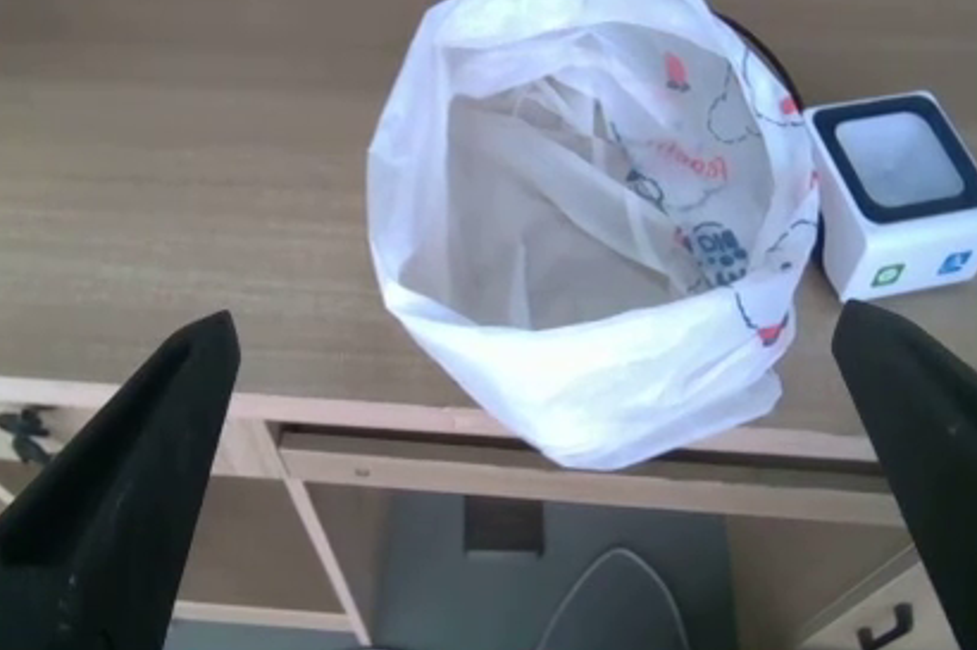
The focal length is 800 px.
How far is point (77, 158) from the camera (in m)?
0.52
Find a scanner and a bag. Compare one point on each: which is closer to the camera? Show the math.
Scanner: at (901, 194), depth: about 43.1 cm
Bag: at (592, 186), depth: about 49.3 cm
Comparison: 43.1 < 49.3
Closer: scanner
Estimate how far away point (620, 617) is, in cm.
101.0
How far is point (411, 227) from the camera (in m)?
0.37
